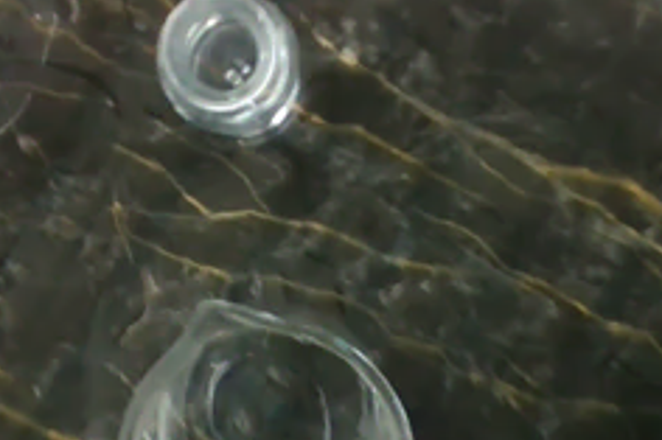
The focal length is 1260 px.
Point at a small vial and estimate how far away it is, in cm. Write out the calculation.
Pixel: (225, 60)
Opposite edges: (158, 63), (295, 63)
Size in pixels = 295 − 158 = 137 px
Actual size ≈ 4.5 cm
Depth = focal length × actual size ÷ size in pixels = 1260 × 4.5 ÷ 137 = 41.4 cm
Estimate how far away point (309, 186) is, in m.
0.463
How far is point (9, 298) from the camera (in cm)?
46.7
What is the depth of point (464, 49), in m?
0.458
